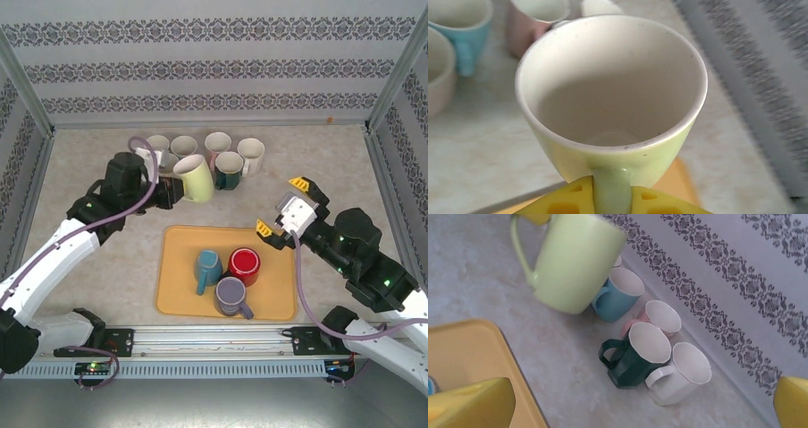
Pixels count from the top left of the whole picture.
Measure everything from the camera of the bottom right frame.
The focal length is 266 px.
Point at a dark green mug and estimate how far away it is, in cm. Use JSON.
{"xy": [632, 356], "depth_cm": 41.9}
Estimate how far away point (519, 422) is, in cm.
35.9
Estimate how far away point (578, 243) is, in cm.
25.6
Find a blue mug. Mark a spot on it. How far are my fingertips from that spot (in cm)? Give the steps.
Where the fingertips would meet: pixel (645, 390), depth ≈ 9.3 cm
Blue mug: pixel (621, 292), depth ≈ 51.7 cm
Forward = object depth − fingertip depth = 51.7 − 9.3 = 42.4 cm
Right of the fingertips ≈ -4.3 cm
Down from the fingertips ≈ -3.1 cm
Total distance = √(forward² + right² + down²) = √(42.4² + (-4.3)² + (-3.1)²) = 42.7 cm
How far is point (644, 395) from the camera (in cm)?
50.0
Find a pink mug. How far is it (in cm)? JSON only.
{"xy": [661, 318], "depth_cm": 54.2}
